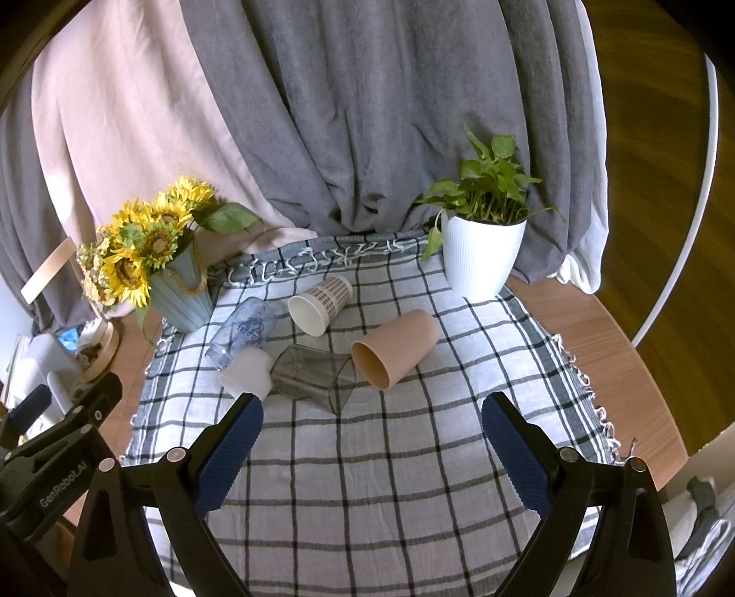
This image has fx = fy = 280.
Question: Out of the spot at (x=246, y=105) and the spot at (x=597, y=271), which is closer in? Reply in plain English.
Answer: The closer one is the spot at (x=246, y=105).

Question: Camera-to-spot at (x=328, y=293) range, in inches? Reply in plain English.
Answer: Looks like 16.8 in.

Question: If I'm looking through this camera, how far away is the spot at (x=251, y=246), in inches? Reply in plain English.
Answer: Its depth is about 22.5 in.

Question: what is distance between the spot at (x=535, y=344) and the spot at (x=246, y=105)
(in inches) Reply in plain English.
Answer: approx 23.6 in

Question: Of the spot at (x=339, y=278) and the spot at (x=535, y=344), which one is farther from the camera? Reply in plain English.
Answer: The farther one is the spot at (x=339, y=278).

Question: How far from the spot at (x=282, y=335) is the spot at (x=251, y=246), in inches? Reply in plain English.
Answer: It comes to 10.0 in.

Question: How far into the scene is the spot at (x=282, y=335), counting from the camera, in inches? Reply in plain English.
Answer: Roughly 17.6 in from the viewpoint.

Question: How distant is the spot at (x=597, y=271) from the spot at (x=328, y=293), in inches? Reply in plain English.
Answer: ~20.0 in

